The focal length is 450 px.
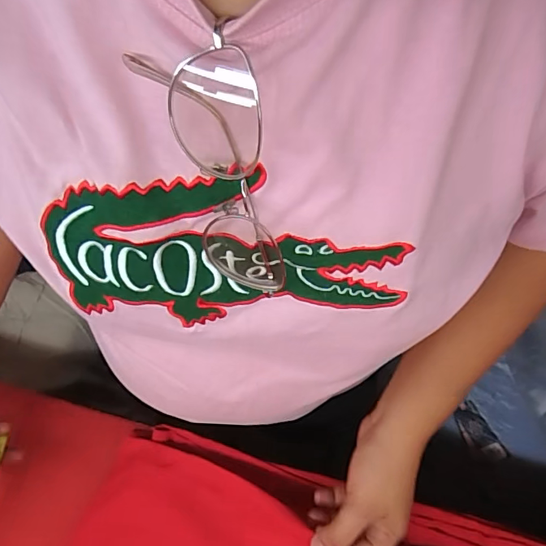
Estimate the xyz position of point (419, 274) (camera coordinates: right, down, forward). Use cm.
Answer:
(8.1, 0.1, 25.0)

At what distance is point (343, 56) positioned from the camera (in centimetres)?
18.3

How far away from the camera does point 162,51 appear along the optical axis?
18.8cm

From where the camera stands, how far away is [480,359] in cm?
38.2

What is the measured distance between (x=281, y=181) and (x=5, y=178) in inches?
6.27

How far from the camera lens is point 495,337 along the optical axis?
0.382 meters

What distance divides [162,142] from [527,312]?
1.087 feet

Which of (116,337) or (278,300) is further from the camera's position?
(116,337)

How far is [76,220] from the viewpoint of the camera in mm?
246

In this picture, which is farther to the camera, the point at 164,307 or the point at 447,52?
the point at 164,307

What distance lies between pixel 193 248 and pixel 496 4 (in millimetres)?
176

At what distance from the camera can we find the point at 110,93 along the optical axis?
202 millimetres

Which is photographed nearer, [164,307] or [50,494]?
[164,307]

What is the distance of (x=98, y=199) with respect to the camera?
0.762 ft

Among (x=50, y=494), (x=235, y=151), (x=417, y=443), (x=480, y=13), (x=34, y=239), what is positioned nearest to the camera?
(x=480, y=13)

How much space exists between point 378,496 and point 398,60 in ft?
1.126

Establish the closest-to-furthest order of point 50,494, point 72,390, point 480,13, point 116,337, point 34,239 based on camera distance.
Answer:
point 480,13 < point 34,239 < point 116,337 < point 50,494 < point 72,390

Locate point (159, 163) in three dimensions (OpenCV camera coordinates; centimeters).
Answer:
(-5.5, -5.4, 21.9)

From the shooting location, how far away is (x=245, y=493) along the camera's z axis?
46.2cm

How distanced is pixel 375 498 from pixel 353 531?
3.2 cm

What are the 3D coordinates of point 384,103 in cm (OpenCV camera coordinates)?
(4.8, -7.3, 19.4)

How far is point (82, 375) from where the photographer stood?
83.0cm

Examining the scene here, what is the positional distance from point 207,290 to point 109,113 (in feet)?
0.356
